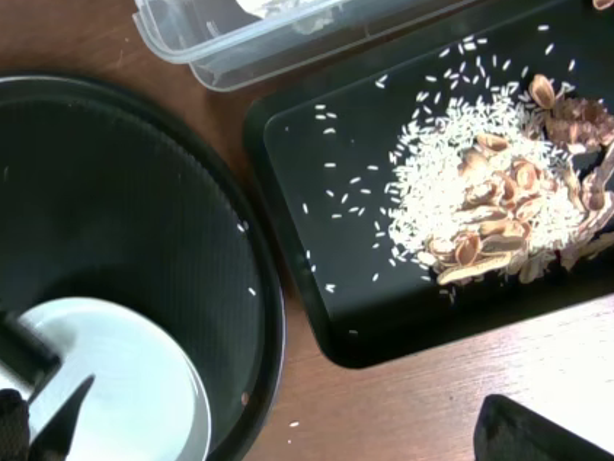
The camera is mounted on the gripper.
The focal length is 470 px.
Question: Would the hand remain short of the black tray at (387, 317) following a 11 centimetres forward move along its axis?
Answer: Yes.

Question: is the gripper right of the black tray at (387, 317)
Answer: No.

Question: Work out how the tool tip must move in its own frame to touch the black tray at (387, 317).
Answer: 9.7 centimetres right, then 11.6 centimetres down, then 21.4 centimetres forward.

